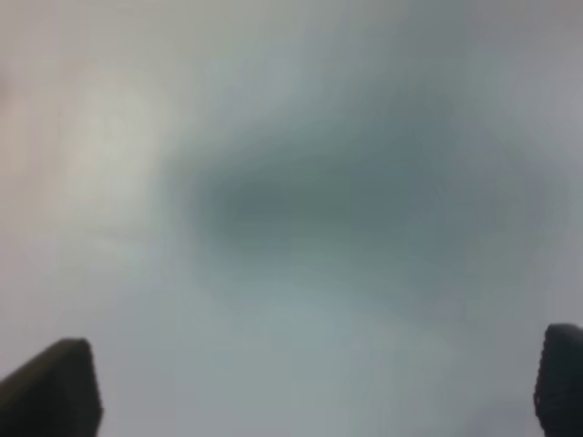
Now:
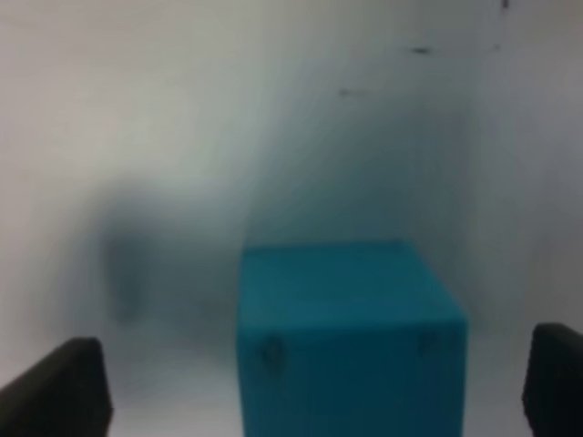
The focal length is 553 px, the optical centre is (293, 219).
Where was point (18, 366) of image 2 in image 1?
out of view
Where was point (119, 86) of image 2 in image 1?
[442, 417]
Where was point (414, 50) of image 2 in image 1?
out of view
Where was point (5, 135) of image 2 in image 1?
[379, 417]
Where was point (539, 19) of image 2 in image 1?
out of view
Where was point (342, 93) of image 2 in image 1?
out of view
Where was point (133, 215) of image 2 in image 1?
out of view
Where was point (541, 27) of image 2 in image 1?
out of view
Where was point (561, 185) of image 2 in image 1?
out of view
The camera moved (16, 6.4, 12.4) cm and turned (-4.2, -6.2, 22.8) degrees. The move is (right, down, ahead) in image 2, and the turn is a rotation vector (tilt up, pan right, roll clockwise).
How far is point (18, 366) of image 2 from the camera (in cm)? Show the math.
Match in image 1: out of view, so can't triangulate
Depth by eye ≈ 13.8 cm
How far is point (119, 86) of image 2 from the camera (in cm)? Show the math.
Match in image 1: (442, 417)
Lens distortion: small
Without the rotation = (442, 417) rotated by (4.2, 6.2, -22.8) degrees = (563, 295)
Disparity in x = 563 - 119 = 444 px
Pixels from centre = 563 - 293 = 270 px
Depth = (focal length × move right - pixels from centre × move ahead) / disparity = (553 × 16 - 270 × 12.4) / 444 = (8848 - 3348) / 444 = 5500 / 444 = 12.4 cm
